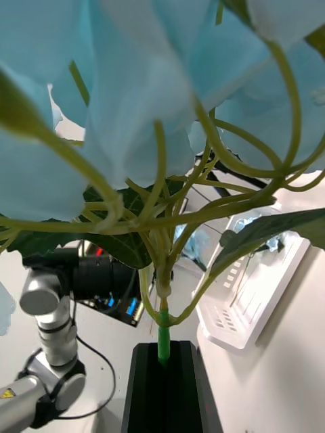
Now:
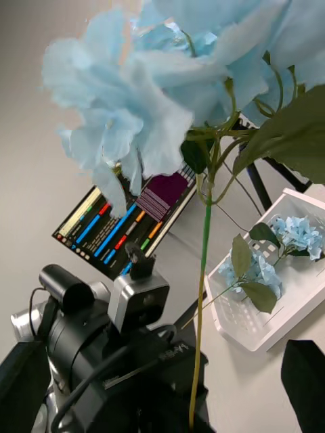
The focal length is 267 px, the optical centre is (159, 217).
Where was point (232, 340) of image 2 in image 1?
[221, 343]
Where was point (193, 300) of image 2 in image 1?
hidden
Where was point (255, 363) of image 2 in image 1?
[250, 360]
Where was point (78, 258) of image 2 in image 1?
[84, 308]
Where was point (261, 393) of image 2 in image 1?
[258, 386]
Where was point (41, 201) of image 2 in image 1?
hidden
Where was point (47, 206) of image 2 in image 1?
hidden
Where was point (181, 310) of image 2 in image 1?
hidden
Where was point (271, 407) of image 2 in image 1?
[267, 396]
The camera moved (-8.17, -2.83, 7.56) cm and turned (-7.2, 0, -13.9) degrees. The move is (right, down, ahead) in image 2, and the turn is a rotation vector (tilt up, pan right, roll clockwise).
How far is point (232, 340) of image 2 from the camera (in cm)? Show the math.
In image 1: (221, 343)
Lens distortion: small
Corrected for the turn = (221, 343) rotated by (7.2, 0, 13.9) degrees = (191, 315)
Parallax in x = 191 - 232 = -41 px
Pixels from centre = 191 - 159 = 32 px
Depth = (focal length × move right - pixels from centre × move ahead) / parallax = (267 × (-8.17) - 32 × 7.56) / (-41) = (-2181.39 - 241.92) / (-41) = -2423.31 / (-41) = 59.1 cm
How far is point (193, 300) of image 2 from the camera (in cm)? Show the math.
In image 1: hidden, so can't triangulate
Estimated depth ≈ 261.0 cm
